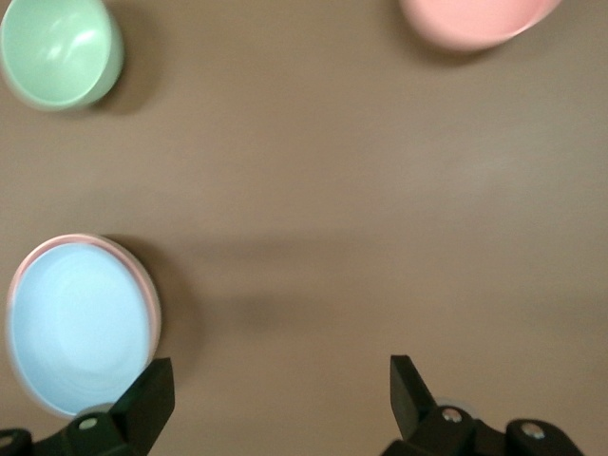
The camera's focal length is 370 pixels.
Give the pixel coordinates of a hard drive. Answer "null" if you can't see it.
null
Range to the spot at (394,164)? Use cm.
39.2
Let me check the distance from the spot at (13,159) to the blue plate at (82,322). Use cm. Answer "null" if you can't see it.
22.3
